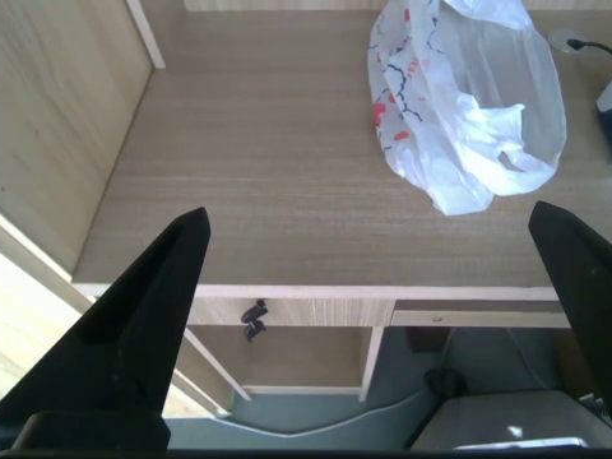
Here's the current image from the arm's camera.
- please estimate depth for the surface at (x=388, y=343)
- 105.4 cm
- What's the distance to the bag at (x=463, y=94) from the camera position?
- 34.3 cm
- Next, the distance between the surface at (x=403, y=409) and the surface at (x=265, y=217).
- 74.4 cm
- What is the depth value of the surface at (x=208, y=287)?
- 39.1 cm
- Is the surface at (x=227, y=111) located more distant from the camera compared to the surface at (x=265, y=217)?
- yes
- Next, the distance between the surface at (x=388, y=343) and the bag at (x=463, y=94).
- 82.2 cm
